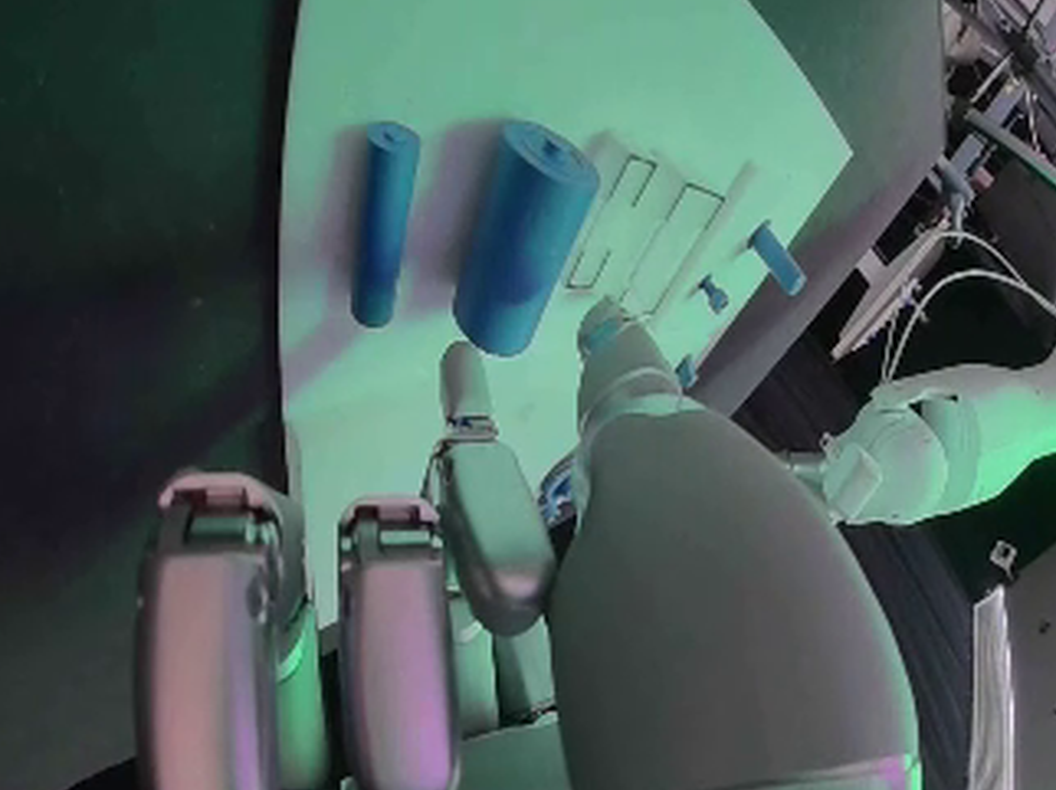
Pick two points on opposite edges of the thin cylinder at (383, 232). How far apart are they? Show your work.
Physical span ≈ 5.0 cm
Edge pixels: (375, 327), (394, 124)
Span in pixels = sqrt((394 - 375)^2 + (327 - 124)^2) = 204 px
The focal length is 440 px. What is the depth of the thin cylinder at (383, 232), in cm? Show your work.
Distance from the camera = focal length * physical span / span in pixels = 440 * 5.0 / 204 = 10.8 cm
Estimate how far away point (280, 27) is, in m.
0.068
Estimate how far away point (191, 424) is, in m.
0.124
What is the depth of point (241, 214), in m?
0.093
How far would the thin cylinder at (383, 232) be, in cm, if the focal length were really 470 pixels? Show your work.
Distance from the camera = focal length * physical span / span in pixels = 470 * 5.0 / 204 = 11.5 cm
